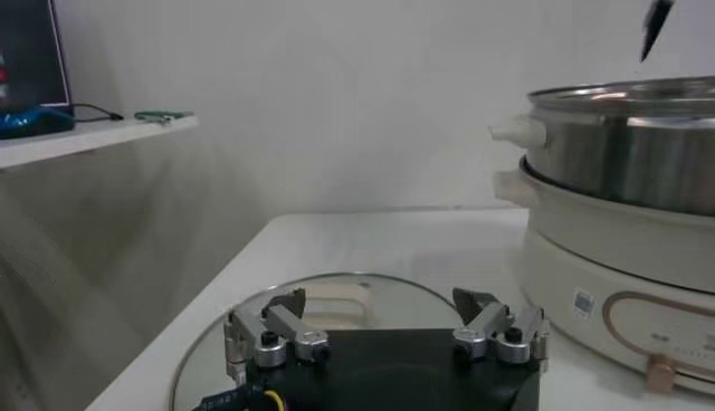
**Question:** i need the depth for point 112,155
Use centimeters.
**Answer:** 75.2

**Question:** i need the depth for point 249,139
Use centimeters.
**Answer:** 71.0

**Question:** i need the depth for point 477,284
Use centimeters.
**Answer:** 44.8

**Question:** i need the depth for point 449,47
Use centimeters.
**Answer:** 61.1

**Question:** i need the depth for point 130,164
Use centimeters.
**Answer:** 75.4

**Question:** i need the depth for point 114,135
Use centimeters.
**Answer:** 44.0

